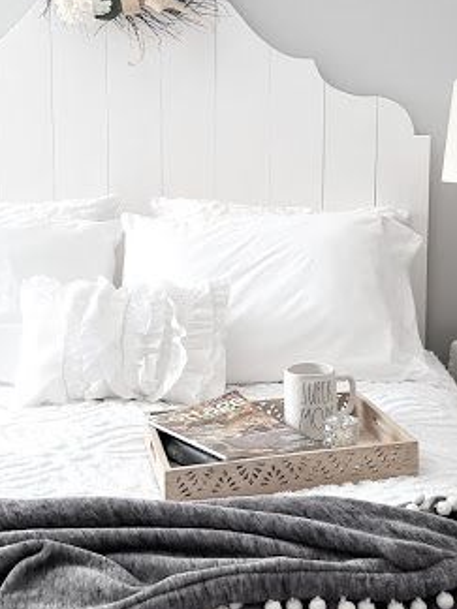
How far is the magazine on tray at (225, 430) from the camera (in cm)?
183.5
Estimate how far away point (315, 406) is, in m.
1.88
